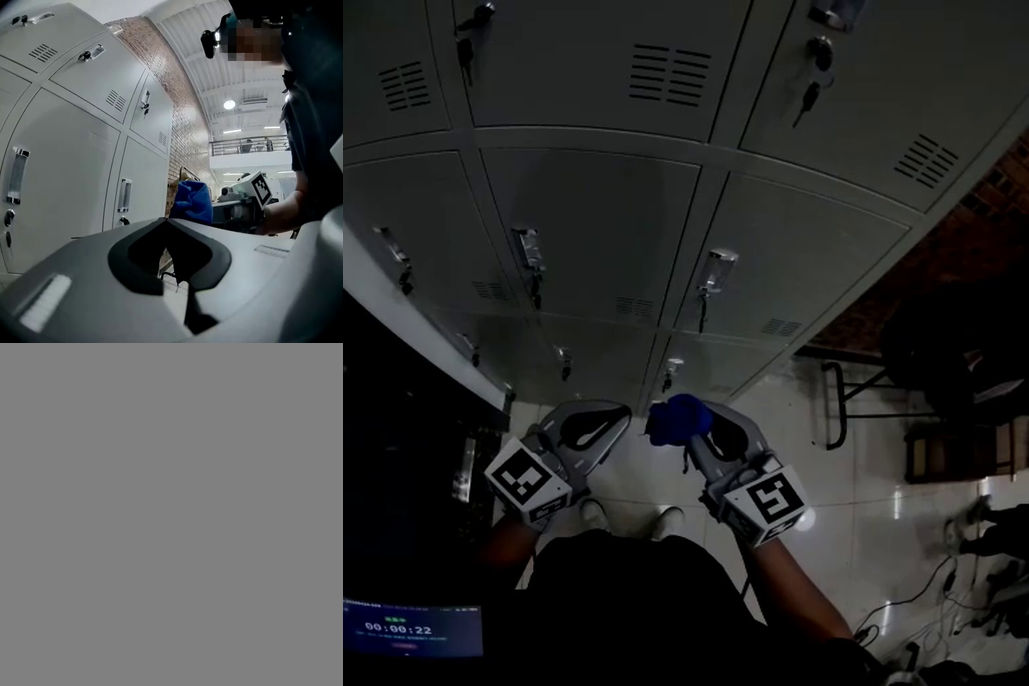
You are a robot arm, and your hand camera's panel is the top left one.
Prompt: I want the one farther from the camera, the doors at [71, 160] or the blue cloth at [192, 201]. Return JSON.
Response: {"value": "doors"}

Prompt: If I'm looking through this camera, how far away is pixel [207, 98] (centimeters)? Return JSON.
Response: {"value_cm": 391.4}

